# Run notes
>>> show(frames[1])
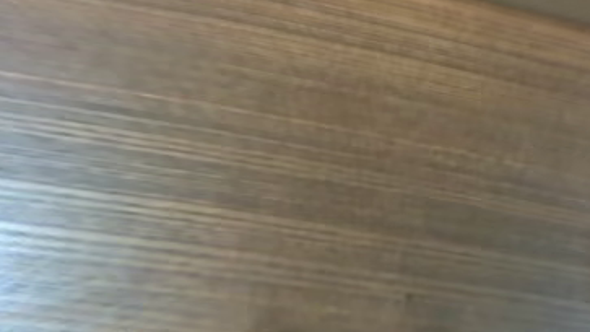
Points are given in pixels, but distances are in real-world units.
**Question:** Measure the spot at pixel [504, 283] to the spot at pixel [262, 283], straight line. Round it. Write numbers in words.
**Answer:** eight centimetres

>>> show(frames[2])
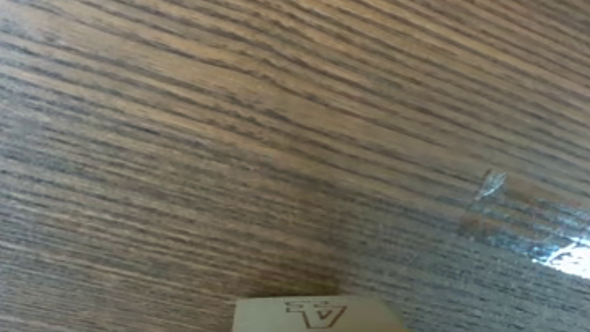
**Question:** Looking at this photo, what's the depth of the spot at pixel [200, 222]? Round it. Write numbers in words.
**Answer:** eleven centimetres

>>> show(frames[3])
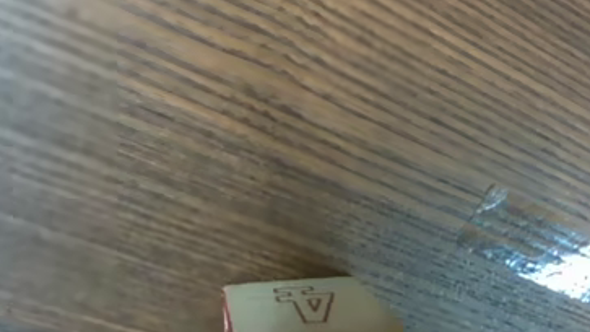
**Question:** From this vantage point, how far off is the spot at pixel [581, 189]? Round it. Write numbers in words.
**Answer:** thirteen centimetres

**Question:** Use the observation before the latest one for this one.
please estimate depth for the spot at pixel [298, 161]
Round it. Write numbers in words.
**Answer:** twelve centimetres

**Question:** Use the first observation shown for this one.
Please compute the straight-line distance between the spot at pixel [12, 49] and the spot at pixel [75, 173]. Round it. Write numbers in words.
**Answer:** five centimetres

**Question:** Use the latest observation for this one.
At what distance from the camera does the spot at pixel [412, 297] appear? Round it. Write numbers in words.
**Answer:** thirteen centimetres

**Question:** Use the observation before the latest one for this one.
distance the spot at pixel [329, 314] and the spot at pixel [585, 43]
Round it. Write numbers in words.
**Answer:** nine centimetres

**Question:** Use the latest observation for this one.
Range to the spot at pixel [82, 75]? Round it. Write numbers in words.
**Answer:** eleven centimetres

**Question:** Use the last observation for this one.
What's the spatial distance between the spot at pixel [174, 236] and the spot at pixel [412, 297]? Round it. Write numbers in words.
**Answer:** six centimetres

